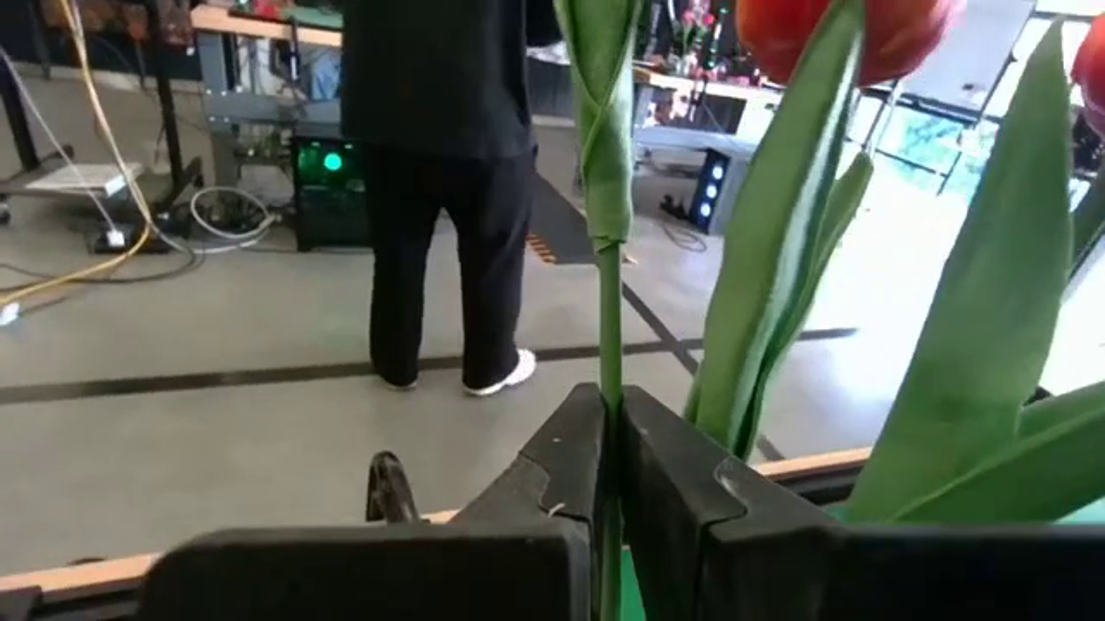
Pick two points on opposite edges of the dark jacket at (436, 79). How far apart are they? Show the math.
Real span ≈ 39.4 cm
Edges: (342, 79), (525, 79)
Span in pixels = 525 − 342 = 183 px
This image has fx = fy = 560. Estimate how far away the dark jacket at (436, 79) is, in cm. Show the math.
Depth = focal length × real span / span in pixels = 560 × 39.4 / 183 = 120.6 cm
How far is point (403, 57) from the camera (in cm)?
113.2
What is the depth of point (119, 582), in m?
0.26
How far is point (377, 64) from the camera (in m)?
1.15
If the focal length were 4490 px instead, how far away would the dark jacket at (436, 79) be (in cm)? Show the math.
Depth = focal length × real span / span in pixels = 4490 × 39.4 / 183 = 966.7 cm
